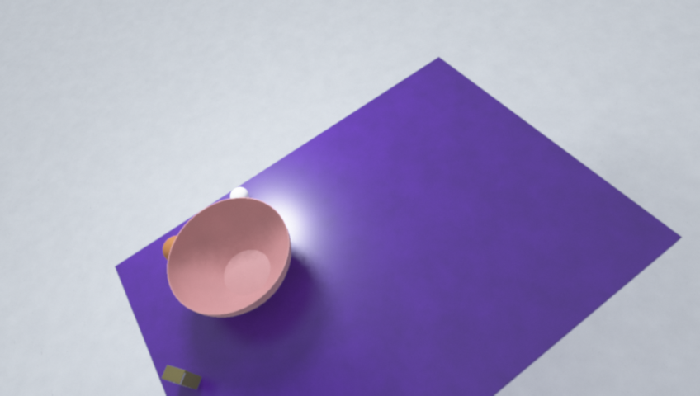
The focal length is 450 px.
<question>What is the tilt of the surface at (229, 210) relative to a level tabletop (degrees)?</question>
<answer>70</answer>
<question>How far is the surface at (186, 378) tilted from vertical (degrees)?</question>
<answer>1</answer>
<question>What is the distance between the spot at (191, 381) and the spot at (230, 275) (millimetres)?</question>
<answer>204</answer>
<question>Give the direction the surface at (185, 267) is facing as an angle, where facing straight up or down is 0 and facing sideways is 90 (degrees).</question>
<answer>61</answer>
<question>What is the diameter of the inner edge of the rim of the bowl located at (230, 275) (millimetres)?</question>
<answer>226</answer>
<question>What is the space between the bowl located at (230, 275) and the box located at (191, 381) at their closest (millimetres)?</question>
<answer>92</answer>
